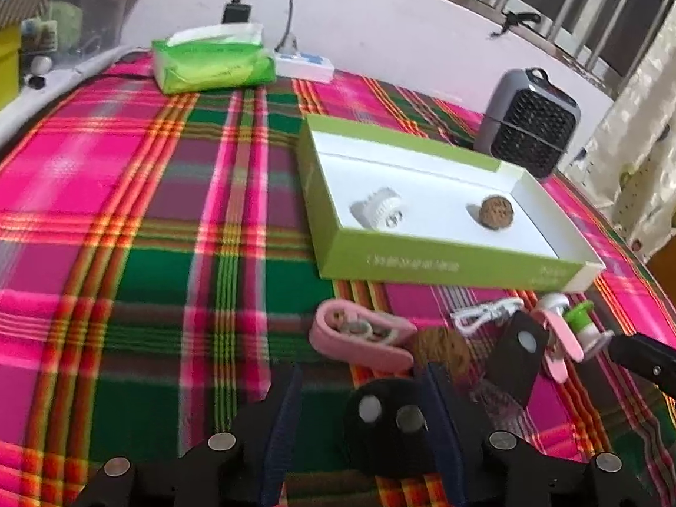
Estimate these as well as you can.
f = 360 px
Q1. Should I tell someone to clear more table space for the green tissue pack than for the pink clip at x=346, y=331?
A1. Yes.

Q2. Does dragging the green tissue pack leftward take it away from the middle of the image?
A2. Yes.

Q3. Flicking between left and right images of a stereo camera here, which would appear to jump more: the pink clip or the green tissue pack?
A3. The pink clip.

Q4. If an editor dragged the two together until they overlapped, respecting occlusion by depth, which of the pink clip or the green tissue pack would get covered?
A4. The green tissue pack.

Q5. If a robot used the green tissue pack's position as its estimate of where the pink clip is, which way would that estimate be off in the image, right or left?
A5. Left.

Q6. Answer true or false: the pink clip would be the longer one if set beside the green tissue pack.
A6. False.

